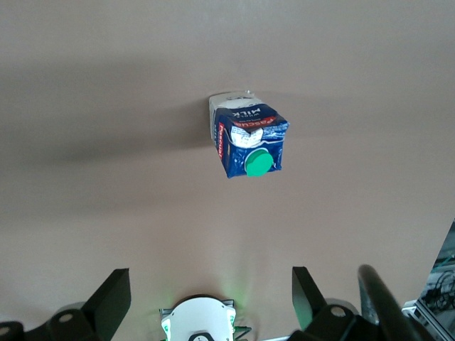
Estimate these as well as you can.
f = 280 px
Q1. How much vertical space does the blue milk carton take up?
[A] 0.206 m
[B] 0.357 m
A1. [A]

